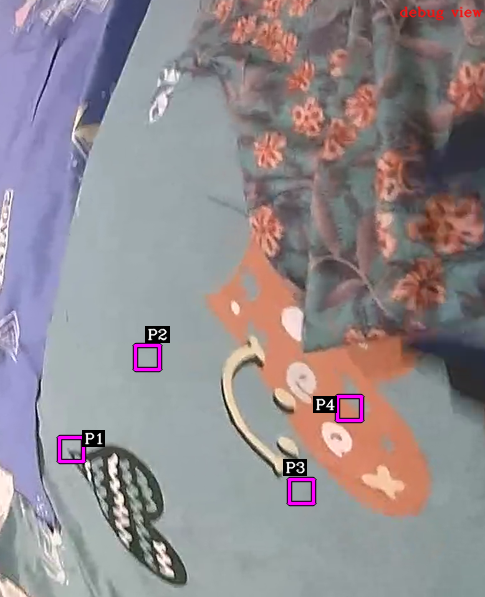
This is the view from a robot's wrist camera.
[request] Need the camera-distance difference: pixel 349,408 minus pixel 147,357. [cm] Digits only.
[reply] -12.2
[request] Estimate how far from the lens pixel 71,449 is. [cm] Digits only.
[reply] 41.8
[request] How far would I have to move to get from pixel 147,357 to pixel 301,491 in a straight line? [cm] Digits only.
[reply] 14.3
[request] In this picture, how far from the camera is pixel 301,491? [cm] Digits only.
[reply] 22.2
